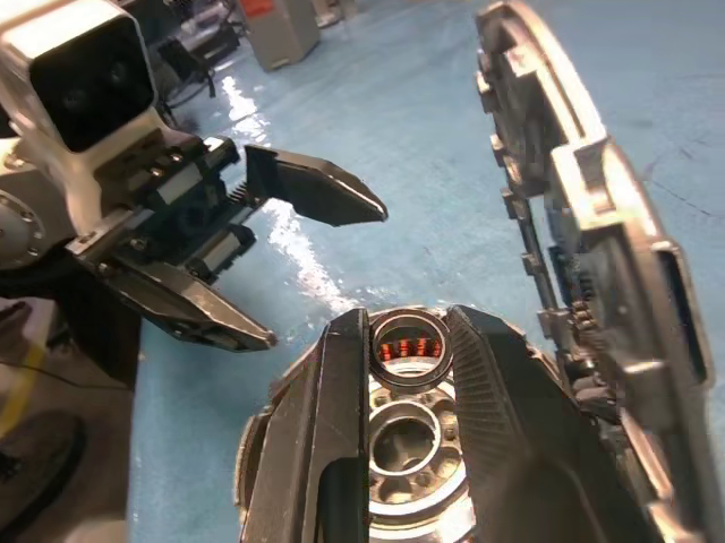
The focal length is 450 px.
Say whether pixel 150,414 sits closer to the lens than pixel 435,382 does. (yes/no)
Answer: No.
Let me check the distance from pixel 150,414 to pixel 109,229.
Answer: 9.0 cm.
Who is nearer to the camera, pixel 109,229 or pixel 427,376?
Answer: Pixel 427,376.
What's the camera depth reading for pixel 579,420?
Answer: 6.2 cm.
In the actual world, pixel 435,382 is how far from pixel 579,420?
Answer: 4.6 cm.
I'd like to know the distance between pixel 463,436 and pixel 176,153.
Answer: 13.6 cm.
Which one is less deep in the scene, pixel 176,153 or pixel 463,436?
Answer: Pixel 463,436.
